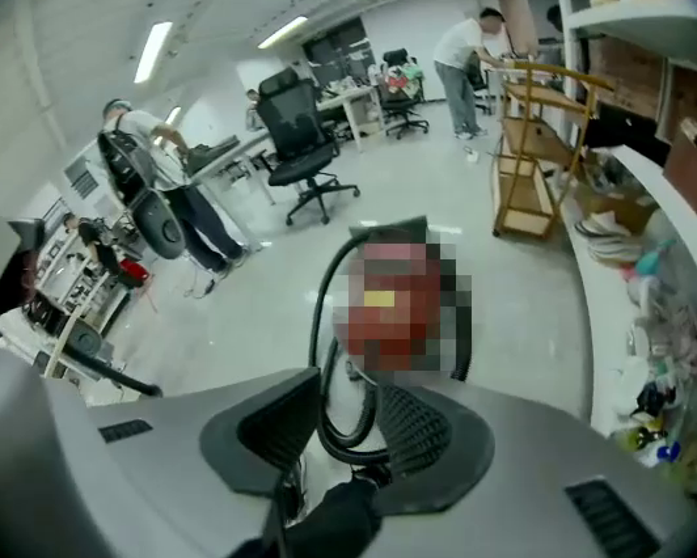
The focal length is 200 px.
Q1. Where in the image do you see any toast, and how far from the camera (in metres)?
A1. I'd need a view that shows the toast, and this one doesn't.

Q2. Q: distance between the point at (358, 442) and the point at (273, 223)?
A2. Roughly 1.86 m

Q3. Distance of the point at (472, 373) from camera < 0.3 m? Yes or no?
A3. No

